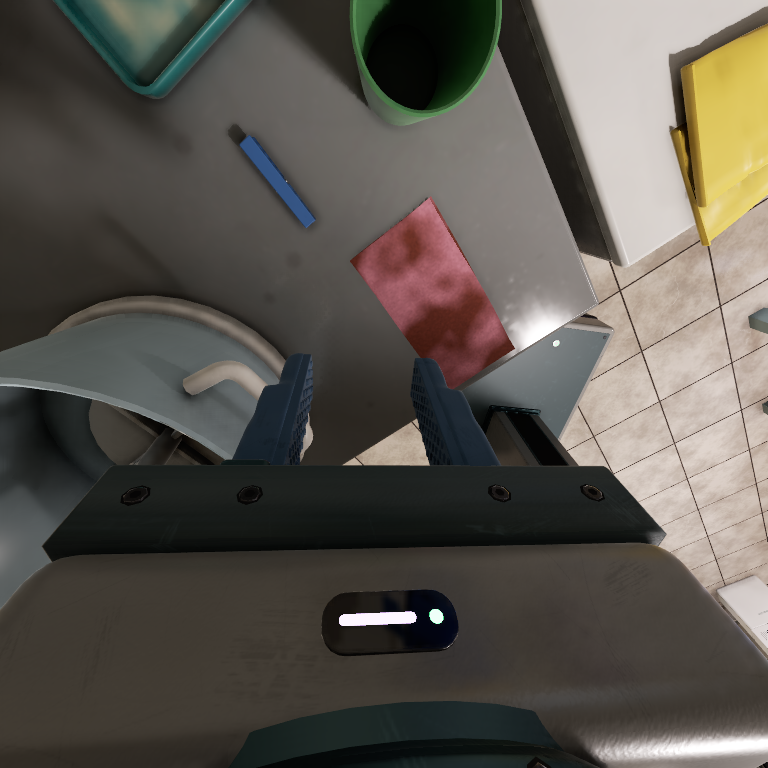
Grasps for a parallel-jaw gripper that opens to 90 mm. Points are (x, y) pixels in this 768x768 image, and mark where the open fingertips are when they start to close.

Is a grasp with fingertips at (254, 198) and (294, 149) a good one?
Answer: Yes

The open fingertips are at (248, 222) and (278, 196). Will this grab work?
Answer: No

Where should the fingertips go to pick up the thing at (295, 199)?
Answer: [[266, 198], [297, 169]]

